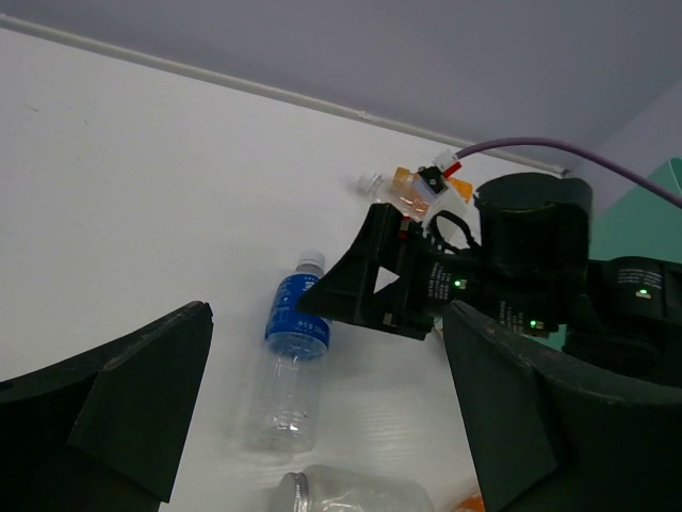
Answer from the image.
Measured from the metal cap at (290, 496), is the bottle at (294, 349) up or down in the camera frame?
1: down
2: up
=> 2
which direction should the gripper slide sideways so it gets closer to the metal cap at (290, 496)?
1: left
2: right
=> 1
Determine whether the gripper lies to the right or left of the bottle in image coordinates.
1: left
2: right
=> 2
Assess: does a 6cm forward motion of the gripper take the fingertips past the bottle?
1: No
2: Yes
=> 1
